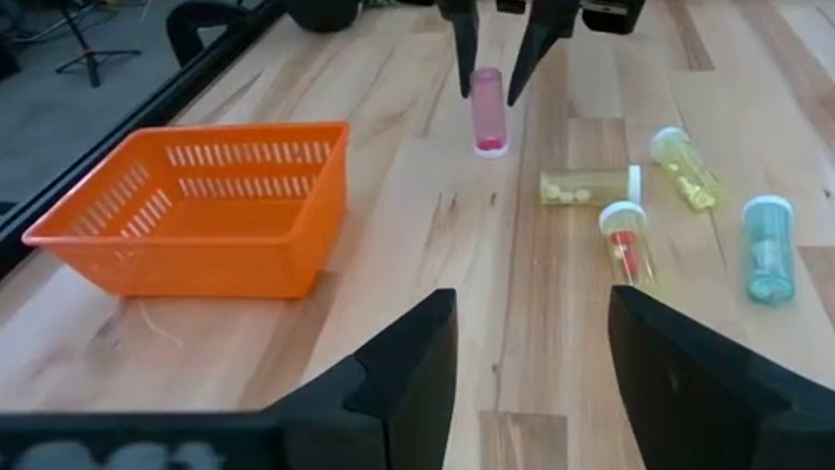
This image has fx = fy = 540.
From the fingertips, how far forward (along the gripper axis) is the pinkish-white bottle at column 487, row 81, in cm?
29.8
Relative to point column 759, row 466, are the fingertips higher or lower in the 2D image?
higher
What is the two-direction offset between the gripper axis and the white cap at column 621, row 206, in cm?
6.5 to the right, 4.4 down
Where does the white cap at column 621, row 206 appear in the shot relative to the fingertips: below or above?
above
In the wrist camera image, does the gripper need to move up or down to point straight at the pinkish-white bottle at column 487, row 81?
up
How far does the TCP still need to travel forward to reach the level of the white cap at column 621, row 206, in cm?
19.8
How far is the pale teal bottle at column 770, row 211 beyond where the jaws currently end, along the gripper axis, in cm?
19.0
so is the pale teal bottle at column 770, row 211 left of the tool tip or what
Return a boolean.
false
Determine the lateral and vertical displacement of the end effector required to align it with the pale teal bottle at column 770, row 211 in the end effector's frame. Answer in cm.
14.7 to the right, 4.4 down
